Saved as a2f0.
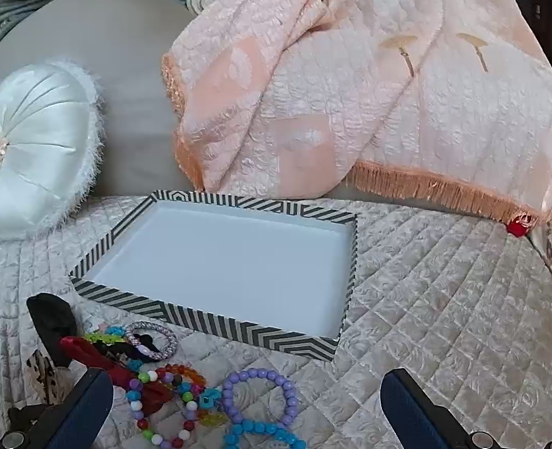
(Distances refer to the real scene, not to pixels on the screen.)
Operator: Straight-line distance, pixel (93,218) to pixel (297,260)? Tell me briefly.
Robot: Around 0.392 metres.
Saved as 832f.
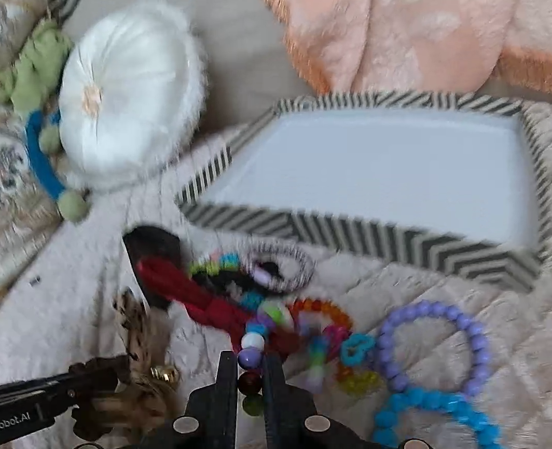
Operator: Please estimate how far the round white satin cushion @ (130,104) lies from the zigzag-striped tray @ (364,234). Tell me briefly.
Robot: 0.447 metres
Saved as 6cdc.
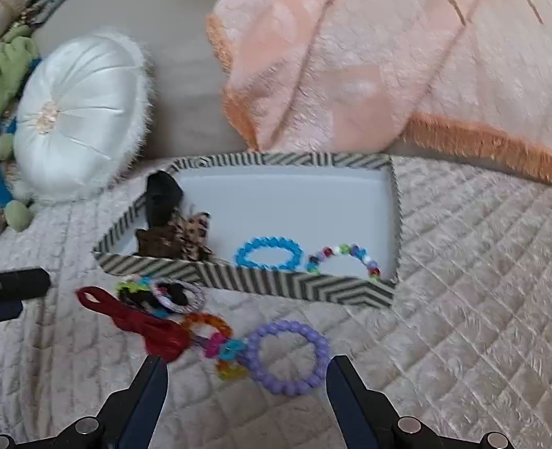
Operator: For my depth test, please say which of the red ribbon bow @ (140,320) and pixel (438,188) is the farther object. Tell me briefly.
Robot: Pixel (438,188) is deeper.
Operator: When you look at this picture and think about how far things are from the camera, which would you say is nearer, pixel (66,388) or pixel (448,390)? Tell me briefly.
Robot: Pixel (448,390) is the nearer one.
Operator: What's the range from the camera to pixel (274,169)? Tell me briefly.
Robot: It's 0.466 metres away.
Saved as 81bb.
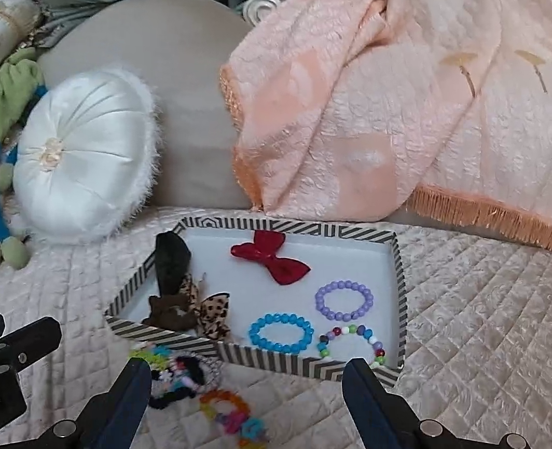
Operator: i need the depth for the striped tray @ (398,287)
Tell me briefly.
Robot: The camera is 0.356 metres from the striped tray @ (398,287).
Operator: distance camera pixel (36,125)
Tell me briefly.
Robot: Approximately 0.528 metres.
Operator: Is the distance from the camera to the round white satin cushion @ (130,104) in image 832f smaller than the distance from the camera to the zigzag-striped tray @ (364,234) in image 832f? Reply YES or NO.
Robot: NO
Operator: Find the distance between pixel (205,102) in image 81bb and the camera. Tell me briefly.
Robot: 0.576 metres, roughly.
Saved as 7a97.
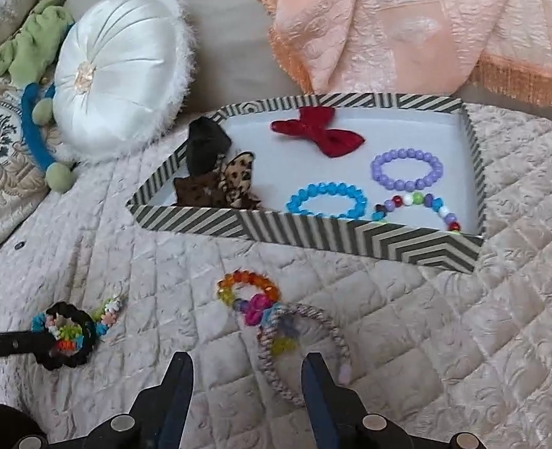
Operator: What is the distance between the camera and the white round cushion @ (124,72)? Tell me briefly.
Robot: Roughly 0.469 metres.
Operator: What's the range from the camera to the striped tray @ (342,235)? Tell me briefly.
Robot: 0.219 metres, roughly.
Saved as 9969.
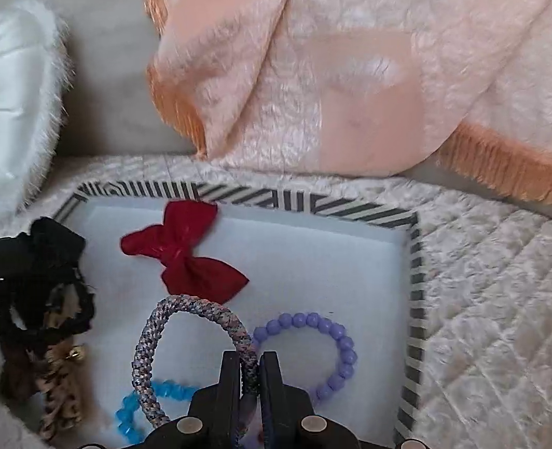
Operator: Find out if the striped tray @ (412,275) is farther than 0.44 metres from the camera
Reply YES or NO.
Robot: NO
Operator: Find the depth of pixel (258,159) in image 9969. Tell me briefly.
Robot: 0.341 metres from the camera.
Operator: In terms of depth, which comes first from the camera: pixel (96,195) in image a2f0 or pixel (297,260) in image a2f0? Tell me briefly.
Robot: Pixel (297,260) in image a2f0, I think.
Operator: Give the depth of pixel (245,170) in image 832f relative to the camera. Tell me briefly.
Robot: Around 0.390 metres.
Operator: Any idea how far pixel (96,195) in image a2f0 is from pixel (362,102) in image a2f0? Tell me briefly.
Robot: That's roughly 0.574 metres.
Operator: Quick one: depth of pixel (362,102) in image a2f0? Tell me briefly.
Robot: It's about 0.472 metres away.
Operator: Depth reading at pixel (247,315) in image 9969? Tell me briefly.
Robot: 0.209 metres.
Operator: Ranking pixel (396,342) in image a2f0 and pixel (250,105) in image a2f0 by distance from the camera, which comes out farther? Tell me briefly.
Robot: Probably pixel (250,105) in image a2f0.
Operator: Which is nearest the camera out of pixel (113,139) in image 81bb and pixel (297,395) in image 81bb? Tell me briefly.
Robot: Going with pixel (297,395) in image 81bb.
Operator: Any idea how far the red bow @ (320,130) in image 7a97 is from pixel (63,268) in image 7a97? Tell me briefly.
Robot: About 0.346 metres, straight-line.
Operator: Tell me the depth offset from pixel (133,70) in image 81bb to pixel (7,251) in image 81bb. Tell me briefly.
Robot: Just about -0.098 metres.
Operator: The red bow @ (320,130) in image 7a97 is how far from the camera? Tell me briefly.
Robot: Depth: 0.347 metres.
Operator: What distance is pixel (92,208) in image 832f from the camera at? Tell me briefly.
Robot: Looks like 0.565 metres.
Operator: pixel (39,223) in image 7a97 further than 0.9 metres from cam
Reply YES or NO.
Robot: NO
